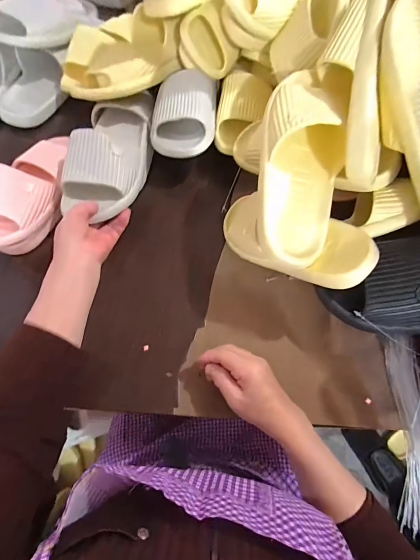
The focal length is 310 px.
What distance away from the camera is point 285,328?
440mm

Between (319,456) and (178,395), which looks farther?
(178,395)

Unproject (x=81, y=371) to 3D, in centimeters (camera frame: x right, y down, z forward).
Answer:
(-16.2, 11.8, 40.3)

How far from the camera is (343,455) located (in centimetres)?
107.8

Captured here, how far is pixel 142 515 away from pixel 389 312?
0.325 metres

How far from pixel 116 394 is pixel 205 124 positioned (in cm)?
44.4

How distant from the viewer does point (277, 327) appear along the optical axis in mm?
442

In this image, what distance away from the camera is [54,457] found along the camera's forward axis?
36.4cm

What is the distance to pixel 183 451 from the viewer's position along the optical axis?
0.534m

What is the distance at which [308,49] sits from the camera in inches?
16.41

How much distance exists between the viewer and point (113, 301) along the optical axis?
1.496ft

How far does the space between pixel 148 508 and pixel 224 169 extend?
0.523 meters

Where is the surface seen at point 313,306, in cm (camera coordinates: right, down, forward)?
(15.4, 3.9, 44.9)

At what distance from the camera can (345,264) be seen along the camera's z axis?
0.356 meters

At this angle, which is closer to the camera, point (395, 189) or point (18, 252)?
point (395, 189)

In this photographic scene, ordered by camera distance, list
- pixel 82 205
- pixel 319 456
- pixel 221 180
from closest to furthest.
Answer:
pixel 319 456
pixel 82 205
pixel 221 180

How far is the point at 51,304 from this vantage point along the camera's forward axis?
39.3 centimetres

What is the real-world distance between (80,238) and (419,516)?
0.559 m

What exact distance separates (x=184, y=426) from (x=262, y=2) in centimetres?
70.4

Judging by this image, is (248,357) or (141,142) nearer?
(248,357)

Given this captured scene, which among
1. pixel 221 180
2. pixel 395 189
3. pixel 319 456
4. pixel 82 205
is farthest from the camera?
pixel 221 180

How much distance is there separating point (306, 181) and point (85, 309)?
329 millimetres

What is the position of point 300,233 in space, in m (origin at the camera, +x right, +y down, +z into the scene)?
(0.111, -0.056, 0.375)
